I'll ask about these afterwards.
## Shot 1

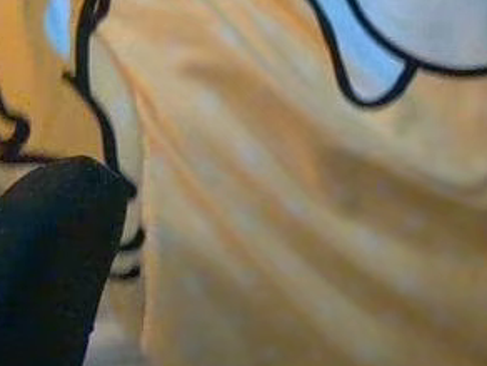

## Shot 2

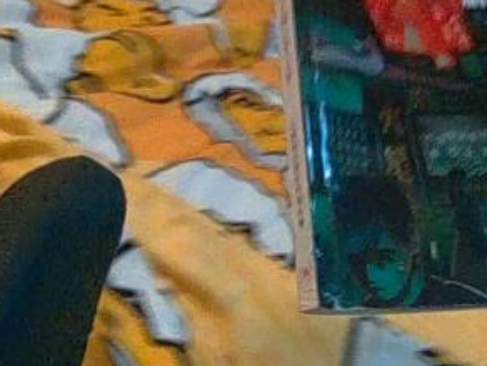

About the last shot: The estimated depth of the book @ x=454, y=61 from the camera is 247 mm.
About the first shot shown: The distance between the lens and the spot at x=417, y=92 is 316 mm.
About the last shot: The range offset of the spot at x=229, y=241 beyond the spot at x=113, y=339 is 164 mm.
